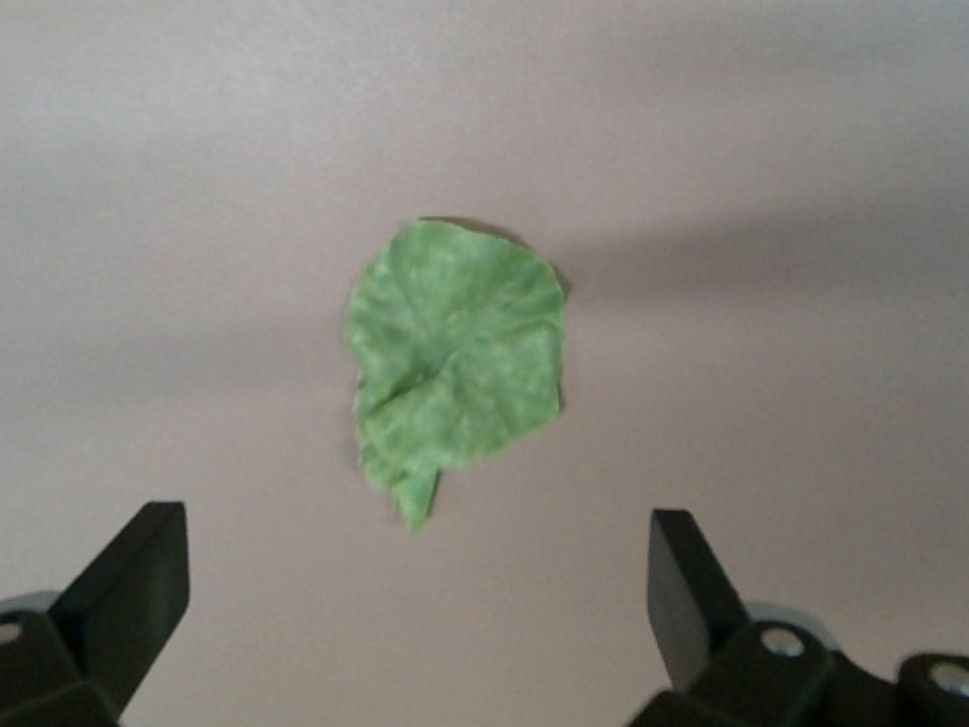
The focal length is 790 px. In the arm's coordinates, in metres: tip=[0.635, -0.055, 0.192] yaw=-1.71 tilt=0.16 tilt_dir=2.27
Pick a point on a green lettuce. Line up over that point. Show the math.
Green lettuce: at (456, 308)
Where the gripper would land: (492, 302)
Error right in the picture ~ -0.017 m
Error up in the picture ~ -0.003 m
Picture right, in the arm's axes = (cos(yaw), sin(yaw)) = (cos(-1.71), sin(-1.71)) = (-0.139, -0.990)
Picture up, in the arm's axes = (-sin(yaw), cos(yaw)) = (0.990, -0.139)
Move = error right * picture right + error up * picture up = -0.017 * (-0.139, -0.990) + (-0.003) * (0.990, -0.139) = (-0.001, 0.017) m
Goal = tip + move = (0.635, -0.055) + (-0.001, 0.017) = (0.634, -0.038) m
Distance to move = sqrt((-0.001)**2 + 0.017**2) = 0.017 m
Lined up to begin with (within 0.02 m)? 0.017 < 0.02, so yes
